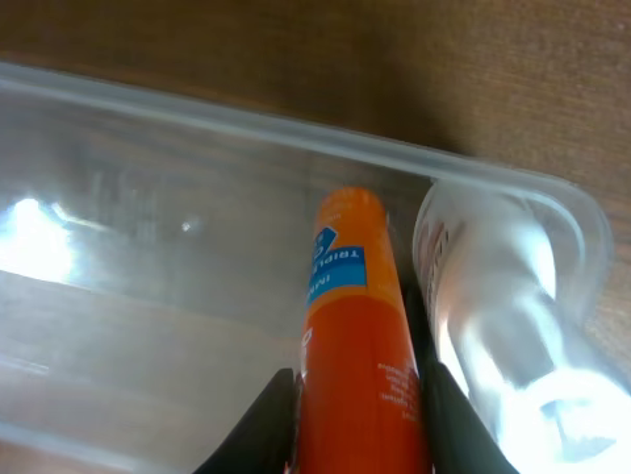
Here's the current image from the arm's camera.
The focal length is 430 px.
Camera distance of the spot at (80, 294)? Roughly 10.5 in.
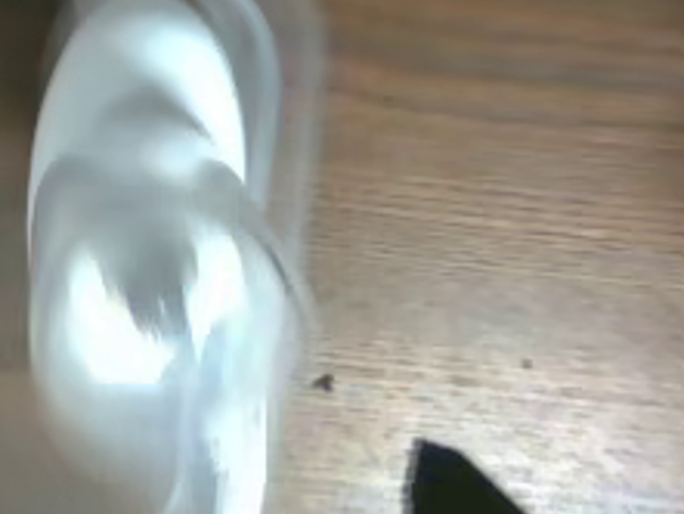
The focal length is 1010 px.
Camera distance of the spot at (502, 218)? Roughly 10.9 in.
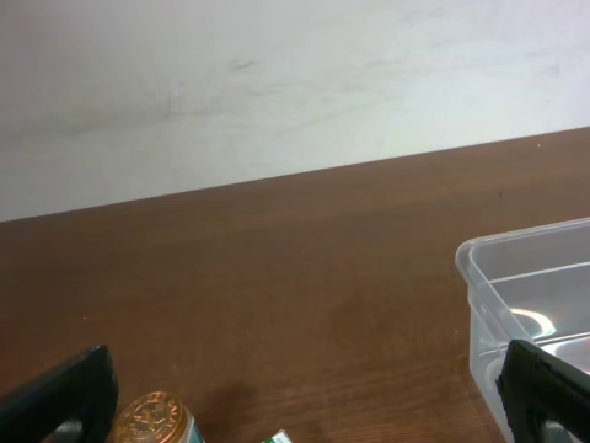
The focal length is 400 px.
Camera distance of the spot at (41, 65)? Roughly 21.4 in.
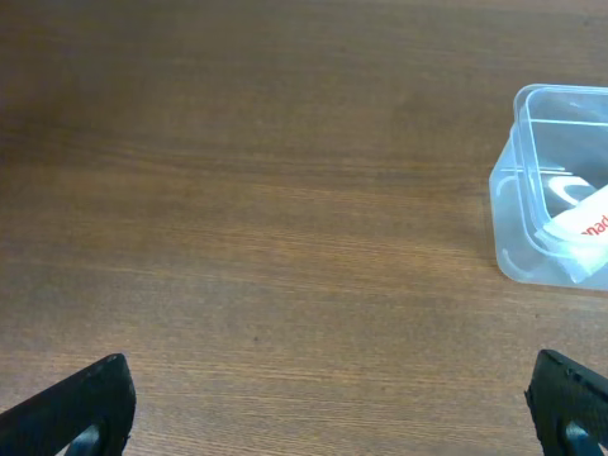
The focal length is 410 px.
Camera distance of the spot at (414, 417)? Roughly 11.3 in.
